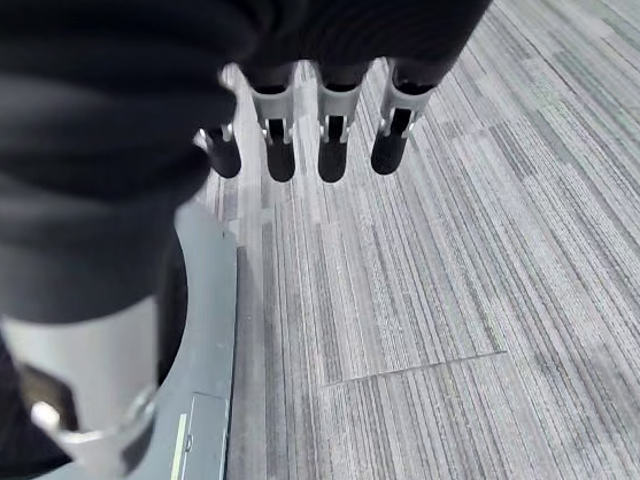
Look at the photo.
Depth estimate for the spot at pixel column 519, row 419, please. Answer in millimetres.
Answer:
439 millimetres from the camera.
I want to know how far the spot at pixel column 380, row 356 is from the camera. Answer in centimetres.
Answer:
The spot at pixel column 380, row 356 sits about 55.6 centimetres away.
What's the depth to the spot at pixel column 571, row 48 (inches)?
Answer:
Approximately 29.8 inches.
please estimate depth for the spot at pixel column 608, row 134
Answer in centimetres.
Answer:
60.9 centimetres.
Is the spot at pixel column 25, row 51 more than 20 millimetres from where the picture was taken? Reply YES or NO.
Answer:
YES
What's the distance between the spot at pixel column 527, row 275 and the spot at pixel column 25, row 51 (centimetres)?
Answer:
60.5 centimetres
